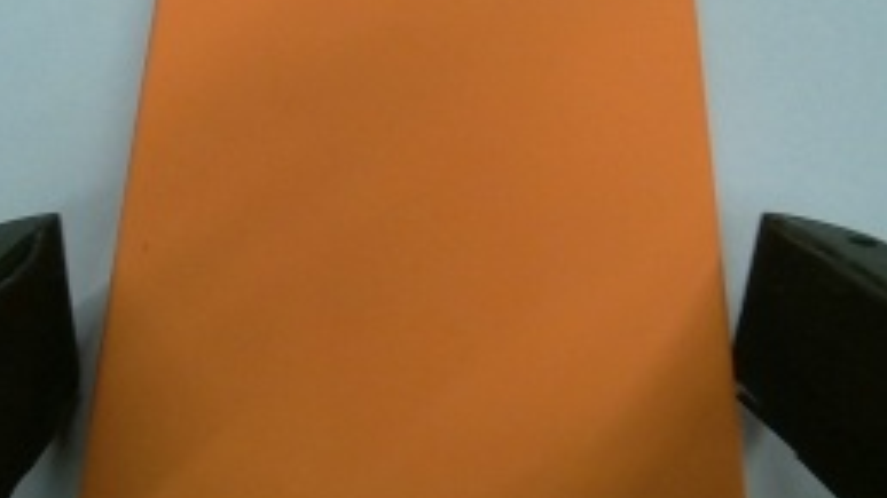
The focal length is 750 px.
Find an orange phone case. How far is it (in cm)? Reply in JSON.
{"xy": [414, 465], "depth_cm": 7.8}
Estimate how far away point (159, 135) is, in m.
0.089
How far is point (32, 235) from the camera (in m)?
0.082
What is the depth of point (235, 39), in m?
0.093
